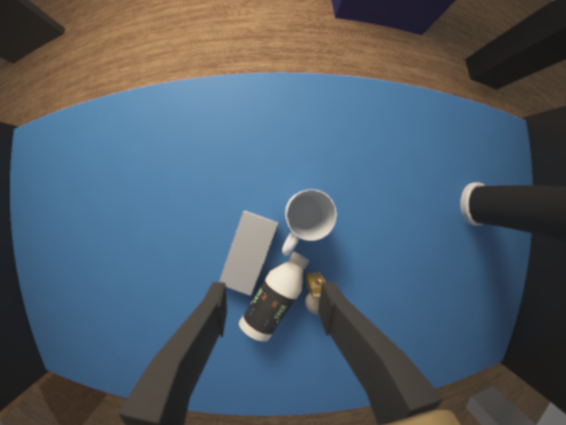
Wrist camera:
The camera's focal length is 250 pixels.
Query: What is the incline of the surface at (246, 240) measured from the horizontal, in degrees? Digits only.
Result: 0
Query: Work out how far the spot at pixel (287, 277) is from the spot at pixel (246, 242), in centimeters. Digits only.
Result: 9
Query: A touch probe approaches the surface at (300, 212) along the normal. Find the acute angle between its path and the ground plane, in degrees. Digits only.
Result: 90
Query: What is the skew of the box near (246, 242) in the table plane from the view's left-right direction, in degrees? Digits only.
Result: 70
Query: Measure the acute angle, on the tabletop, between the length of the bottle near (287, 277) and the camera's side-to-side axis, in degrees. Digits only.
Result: 60
